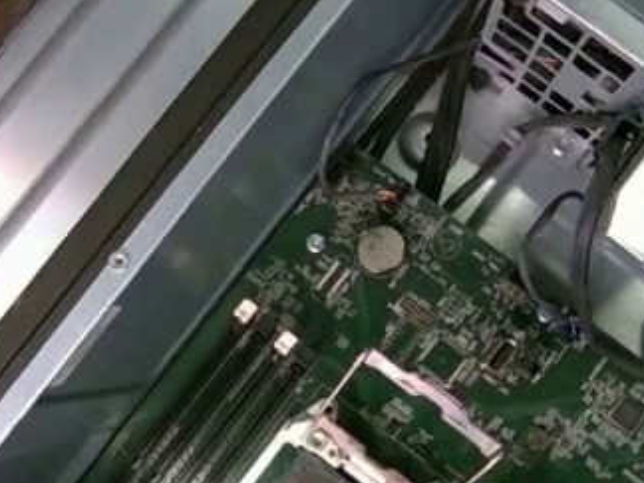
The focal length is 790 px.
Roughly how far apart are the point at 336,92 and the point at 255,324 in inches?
4.03

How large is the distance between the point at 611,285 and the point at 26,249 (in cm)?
26.5

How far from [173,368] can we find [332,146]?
4.48 inches

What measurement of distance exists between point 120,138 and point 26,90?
51mm

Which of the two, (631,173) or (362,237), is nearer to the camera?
(631,173)

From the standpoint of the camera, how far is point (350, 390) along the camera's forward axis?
326mm

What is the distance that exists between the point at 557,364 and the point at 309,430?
10.6cm

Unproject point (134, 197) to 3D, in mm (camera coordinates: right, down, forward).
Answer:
(-44, -10, 189)

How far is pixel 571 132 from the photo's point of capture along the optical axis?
13.40 inches

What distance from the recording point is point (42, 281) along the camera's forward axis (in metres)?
0.19

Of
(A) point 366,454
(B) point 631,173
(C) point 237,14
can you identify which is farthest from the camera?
(C) point 237,14

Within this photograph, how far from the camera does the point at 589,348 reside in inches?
12.66

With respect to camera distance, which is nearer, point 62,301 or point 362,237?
point 62,301

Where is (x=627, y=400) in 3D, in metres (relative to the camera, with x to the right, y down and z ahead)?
(0.126, 0.066, 0.317)

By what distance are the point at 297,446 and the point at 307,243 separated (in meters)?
0.09

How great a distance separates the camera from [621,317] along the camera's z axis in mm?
335

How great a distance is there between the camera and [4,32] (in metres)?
0.38

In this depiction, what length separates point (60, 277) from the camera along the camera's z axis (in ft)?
0.61

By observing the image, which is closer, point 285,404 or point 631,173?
point 631,173

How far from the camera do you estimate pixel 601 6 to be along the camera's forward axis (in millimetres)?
259

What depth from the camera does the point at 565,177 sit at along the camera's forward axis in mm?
346

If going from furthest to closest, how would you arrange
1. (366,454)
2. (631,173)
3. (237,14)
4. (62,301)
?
(237,14) → (366,454) → (631,173) → (62,301)

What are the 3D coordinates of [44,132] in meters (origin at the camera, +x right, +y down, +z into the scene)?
(-0.130, -0.051, 0.375)
